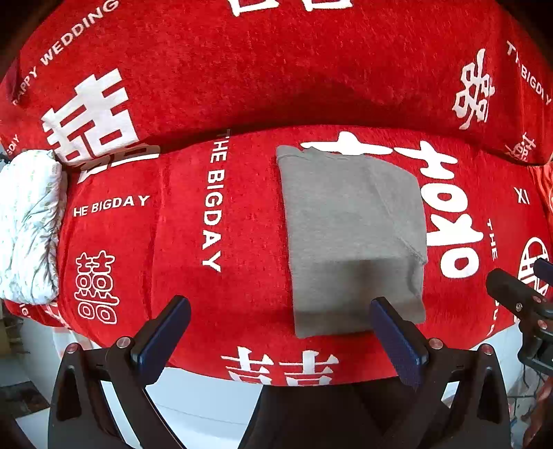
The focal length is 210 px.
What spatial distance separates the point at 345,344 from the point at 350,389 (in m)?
0.14

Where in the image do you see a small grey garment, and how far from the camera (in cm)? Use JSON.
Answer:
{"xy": [353, 235], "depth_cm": 28.5}

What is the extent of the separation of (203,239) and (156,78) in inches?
12.88

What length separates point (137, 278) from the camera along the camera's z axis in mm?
370

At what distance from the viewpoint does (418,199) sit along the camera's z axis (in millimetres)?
296

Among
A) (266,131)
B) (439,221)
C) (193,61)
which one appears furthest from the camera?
(266,131)

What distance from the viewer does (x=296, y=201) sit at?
305mm

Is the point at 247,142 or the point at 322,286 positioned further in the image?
the point at 247,142

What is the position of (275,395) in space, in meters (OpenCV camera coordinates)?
(-0.003, 0.315, 0.324)

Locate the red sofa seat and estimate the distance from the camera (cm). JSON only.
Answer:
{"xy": [180, 242], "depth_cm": 36.7}

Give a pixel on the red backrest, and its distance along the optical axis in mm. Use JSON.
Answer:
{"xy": [276, 62], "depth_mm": 252}

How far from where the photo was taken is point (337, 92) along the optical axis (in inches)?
11.61

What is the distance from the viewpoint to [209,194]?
1.250 ft

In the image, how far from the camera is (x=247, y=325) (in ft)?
1.04

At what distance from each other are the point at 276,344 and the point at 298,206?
22.1 cm

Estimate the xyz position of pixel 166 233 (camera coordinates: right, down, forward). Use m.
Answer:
(-0.221, 0.000, 0.383)

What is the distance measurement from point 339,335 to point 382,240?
16.3 cm

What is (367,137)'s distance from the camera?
0.38 metres

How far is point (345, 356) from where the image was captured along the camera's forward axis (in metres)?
0.30

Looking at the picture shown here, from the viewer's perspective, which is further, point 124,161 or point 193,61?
point 124,161
